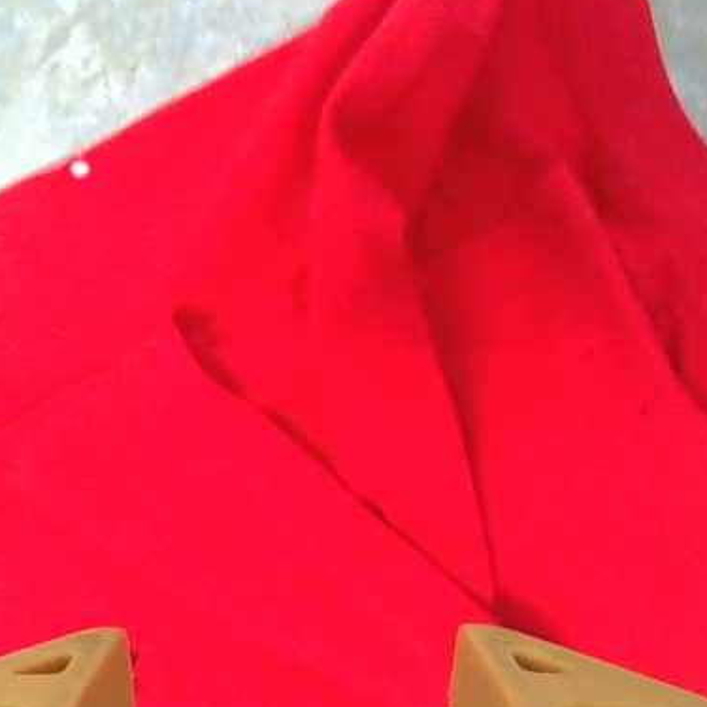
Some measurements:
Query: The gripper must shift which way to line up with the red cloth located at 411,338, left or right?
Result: right
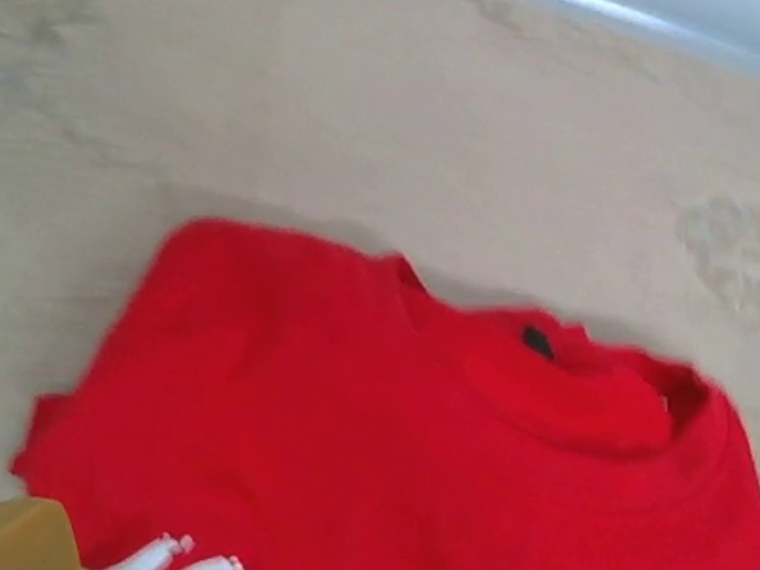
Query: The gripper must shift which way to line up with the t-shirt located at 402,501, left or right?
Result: left
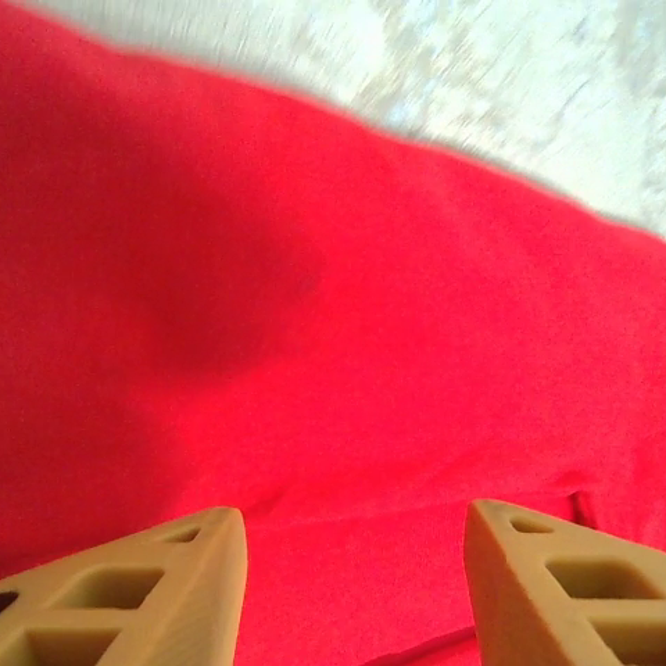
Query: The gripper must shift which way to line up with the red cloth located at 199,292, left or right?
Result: left
